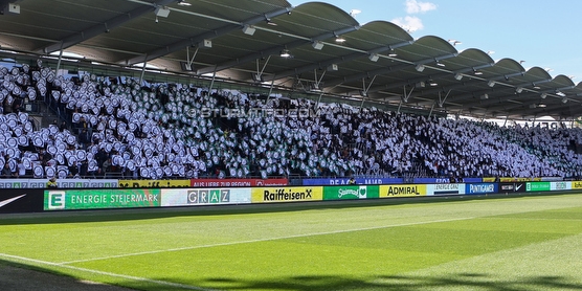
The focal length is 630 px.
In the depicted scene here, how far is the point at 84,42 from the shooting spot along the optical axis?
3431 cm

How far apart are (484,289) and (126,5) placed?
77.5 ft

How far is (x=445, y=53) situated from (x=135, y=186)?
22697 mm

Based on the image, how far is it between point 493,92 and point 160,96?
33.3 metres

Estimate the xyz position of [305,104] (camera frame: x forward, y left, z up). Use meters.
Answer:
(49.19, -1.07, 3.23)

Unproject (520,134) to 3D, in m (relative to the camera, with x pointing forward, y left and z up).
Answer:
(71.26, -25.20, 1.28)

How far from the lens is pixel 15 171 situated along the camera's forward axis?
2699 centimetres

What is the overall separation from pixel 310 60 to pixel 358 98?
16.4 meters

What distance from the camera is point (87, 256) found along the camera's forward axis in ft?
39.0

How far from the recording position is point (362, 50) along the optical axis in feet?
130

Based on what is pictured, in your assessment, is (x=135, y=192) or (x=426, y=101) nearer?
(x=135, y=192)

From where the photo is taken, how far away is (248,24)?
31811 millimetres

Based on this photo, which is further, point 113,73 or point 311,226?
point 113,73

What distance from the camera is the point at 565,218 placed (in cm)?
2143

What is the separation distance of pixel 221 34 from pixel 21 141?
37.6ft

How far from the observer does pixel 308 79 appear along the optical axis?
158 feet

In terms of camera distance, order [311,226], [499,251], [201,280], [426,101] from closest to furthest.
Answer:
[201,280] < [499,251] < [311,226] < [426,101]

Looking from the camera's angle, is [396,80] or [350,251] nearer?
[350,251]

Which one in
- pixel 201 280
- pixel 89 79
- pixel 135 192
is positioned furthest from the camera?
pixel 89 79

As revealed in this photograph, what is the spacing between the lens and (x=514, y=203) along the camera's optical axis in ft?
107

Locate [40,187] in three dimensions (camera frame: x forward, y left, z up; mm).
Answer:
(25858, 10407, -1760)

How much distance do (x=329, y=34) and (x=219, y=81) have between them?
13261mm

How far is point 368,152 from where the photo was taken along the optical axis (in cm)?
4957
